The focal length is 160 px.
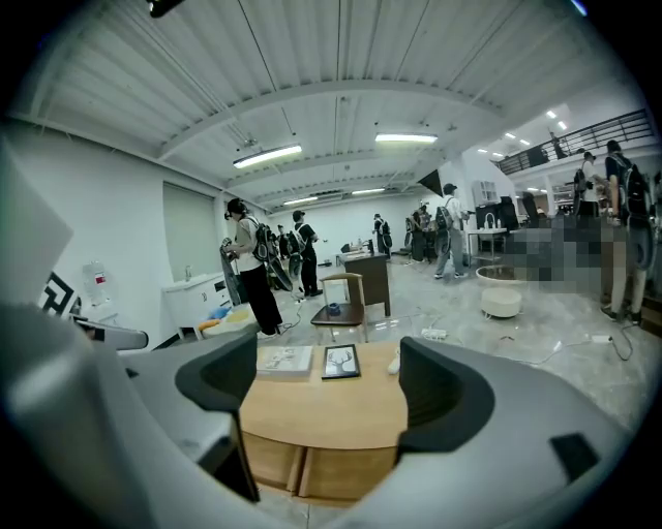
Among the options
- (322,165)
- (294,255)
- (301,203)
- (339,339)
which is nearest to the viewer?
(339,339)

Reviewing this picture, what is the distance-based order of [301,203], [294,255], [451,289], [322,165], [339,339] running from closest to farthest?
[339,339] < [451,289] < [294,255] < [322,165] < [301,203]

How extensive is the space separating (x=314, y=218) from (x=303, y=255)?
7.150ft

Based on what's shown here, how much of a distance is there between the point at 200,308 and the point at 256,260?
1.257 meters

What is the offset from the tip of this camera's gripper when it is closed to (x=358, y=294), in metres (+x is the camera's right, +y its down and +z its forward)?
(0.323, 0.315, 1.551)

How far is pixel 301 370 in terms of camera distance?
1.864 ft

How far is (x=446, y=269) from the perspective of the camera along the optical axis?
303.3 centimetres

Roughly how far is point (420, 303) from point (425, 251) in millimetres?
2989

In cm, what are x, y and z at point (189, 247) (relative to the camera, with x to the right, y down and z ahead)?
(-269.4, -26.3, 243.4)

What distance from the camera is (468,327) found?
116.0 cm

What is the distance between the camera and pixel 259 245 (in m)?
1.555

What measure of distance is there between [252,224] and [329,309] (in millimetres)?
1158

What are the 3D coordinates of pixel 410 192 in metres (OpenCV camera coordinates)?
(2.629, -2.227, 4.527)

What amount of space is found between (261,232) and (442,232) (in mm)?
2939

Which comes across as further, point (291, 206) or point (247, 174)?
point (291, 206)

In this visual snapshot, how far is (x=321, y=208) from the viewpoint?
4.576 metres

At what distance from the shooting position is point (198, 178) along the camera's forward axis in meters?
2.245

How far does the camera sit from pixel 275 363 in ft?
2.054

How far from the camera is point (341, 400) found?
438 mm

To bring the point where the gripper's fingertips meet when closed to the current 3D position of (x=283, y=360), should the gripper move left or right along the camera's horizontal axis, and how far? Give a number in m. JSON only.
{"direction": "left", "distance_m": 0.204}

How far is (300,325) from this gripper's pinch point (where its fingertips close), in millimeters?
1980

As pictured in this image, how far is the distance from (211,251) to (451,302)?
453.9 cm

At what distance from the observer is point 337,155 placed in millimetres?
3067

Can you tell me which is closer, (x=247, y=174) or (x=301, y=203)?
(x=247, y=174)

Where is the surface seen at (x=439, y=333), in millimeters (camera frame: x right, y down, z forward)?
(999, 658, 1179)

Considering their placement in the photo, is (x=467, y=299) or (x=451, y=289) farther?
(x=451, y=289)

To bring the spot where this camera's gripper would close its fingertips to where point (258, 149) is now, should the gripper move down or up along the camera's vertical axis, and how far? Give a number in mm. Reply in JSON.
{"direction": "up", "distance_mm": 1818}
